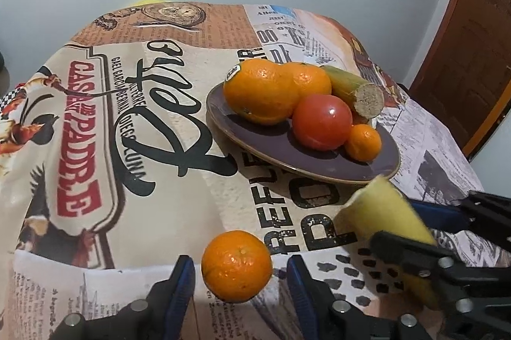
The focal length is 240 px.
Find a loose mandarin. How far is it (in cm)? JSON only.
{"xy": [236, 266], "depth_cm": 10.7}
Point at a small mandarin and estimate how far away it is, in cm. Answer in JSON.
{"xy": [364, 142], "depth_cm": 17.2}
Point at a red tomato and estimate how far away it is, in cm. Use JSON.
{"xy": [322, 121], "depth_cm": 16.4}
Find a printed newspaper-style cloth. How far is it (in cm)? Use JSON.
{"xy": [96, 169], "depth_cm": 15.9}
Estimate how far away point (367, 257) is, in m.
0.15
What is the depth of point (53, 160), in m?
0.14
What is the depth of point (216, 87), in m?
0.21
